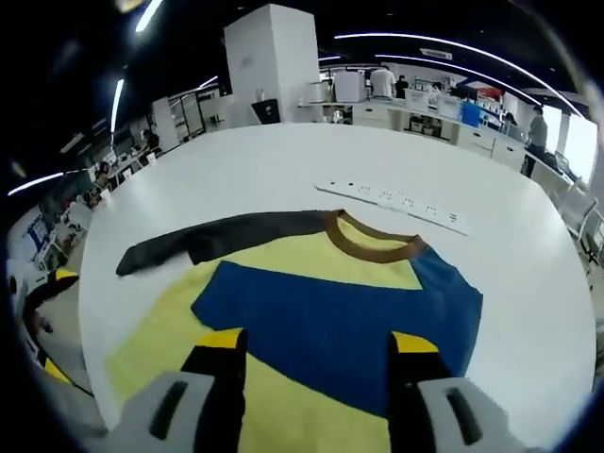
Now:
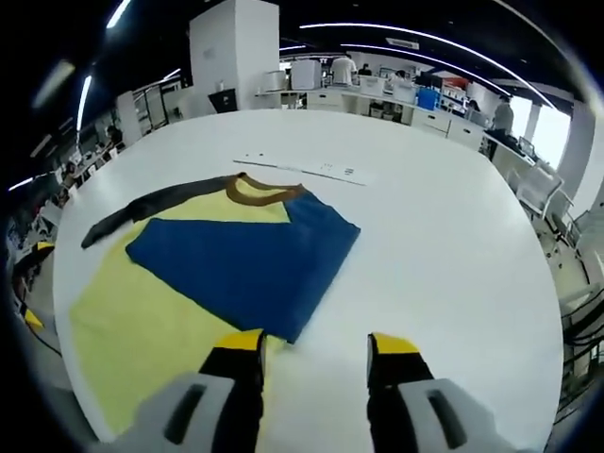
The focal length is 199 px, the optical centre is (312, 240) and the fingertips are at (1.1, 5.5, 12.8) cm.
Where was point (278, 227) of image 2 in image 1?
[410, 296]
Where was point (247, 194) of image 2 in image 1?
[360, 244]
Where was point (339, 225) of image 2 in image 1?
[466, 291]
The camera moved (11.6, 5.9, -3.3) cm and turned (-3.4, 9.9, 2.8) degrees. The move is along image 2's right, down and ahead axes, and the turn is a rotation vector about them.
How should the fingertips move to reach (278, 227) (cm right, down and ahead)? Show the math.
In image 1: (410, 296)
Lens distortion: too large to triangulate
Depth by eye ≈ 23.9 cm
Right of the camera = (x − centre x) × depth ÷ focal length = (278 − 312) × 23.9 ÷ 199 = -4.1 cm
Down from the camera = (y − centre y) × depth ÷ focal length = (227 − 240) × 23.9 ÷ 199 = -1.6 cm
Offset = (right, down, depth) − fingertips = (-4.1, -1.6, 23.9) − (1.1, 5.5, 12.8) = (-5.2, -7.1, 11.1) cm
Would the fingertips close on that exact spot? no
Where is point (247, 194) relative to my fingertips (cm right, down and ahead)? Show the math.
In image 1: (360, 244)
Lens distortion: small
Without the rotation = (360, 244) rotated by (3.4, -9.9, -2.8) degrees = (325, 231)
Parallax in x = 325 − 247 = 78 px
Pixels from centre = 325 − 312 = 13 px
Depth = (focal length × move right − pixels from centre × move ahead) ÷ parallax = (199 × 11.6 − 13 × (-3.3)) ÷ 78 = (2308.4 − (-42.9)) ÷ 78 = 2351.3 ÷ 78 = 30.1 cm
Right of the camera ≈ -10.4 cm
Down from the camera ≈ -7.4 cm
Offset = (right, down, depth) − fingertips = (-10.4, -7.4, 30.1) − (1.1, 5.5, 12.8) = (-11.5, -12.9, 17.3) cm
Would the fingertips close on that exact spot? no
